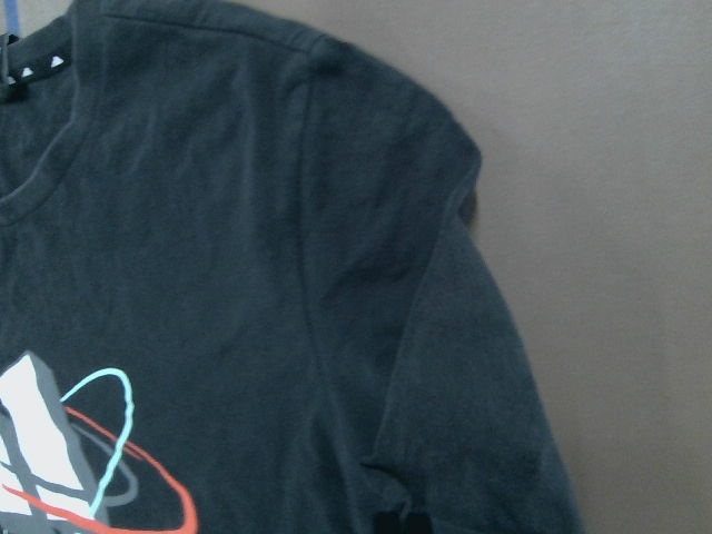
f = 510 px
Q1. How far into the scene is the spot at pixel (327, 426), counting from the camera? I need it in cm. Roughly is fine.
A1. 22 centimeters.

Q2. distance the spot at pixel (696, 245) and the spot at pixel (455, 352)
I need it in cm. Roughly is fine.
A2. They're about 9 centimeters apart.

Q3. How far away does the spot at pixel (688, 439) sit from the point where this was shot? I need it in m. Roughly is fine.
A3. Maybe 0.19 meters.

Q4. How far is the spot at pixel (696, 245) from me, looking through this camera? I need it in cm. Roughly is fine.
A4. Depth: 18 centimeters.

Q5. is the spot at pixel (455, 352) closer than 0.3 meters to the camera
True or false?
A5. true

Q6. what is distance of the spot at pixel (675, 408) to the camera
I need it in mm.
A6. About 188 millimeters from the camera.

